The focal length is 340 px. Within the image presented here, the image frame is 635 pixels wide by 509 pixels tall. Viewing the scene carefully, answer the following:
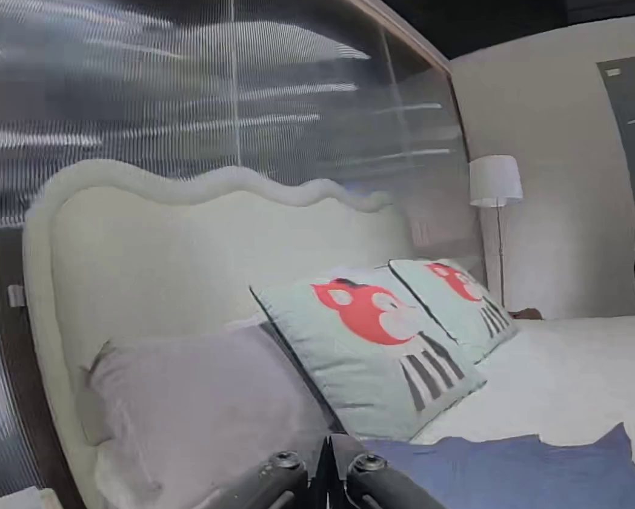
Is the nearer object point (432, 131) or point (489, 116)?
point (432, 131)

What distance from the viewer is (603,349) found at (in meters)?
0.703

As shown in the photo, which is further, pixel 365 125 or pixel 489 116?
pixel 489 116

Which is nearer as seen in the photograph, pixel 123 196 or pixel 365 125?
pixel 123 196

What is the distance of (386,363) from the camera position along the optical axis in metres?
0.563

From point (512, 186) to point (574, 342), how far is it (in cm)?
145.8

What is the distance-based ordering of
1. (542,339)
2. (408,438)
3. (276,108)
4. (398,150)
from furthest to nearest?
(398,150) → (276,108) → (542,339) → (408,438)

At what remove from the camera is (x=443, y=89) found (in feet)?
8.981

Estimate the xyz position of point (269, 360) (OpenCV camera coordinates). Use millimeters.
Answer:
(-89, 191, 605)

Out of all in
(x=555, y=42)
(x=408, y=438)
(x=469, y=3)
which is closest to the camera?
(x=408, y=438)

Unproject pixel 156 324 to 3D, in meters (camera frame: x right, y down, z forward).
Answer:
(-0.359, 0.146, 0.699)

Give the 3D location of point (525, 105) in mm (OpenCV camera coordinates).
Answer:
(1746, -1338, 2454)

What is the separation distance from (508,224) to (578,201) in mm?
642

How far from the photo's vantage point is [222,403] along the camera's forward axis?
49.7 centimetres

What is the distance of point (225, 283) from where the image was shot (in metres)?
0.862

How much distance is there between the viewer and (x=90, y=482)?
1.612 ft

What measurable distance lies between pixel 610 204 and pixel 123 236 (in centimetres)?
300.7

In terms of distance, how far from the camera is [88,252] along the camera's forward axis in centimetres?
63.6

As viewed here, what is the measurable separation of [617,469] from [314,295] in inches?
22.96

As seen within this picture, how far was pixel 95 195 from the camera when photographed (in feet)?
2.221

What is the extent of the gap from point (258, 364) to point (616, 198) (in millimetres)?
2847

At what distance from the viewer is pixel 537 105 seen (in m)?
2.381

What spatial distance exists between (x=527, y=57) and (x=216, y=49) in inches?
108.86
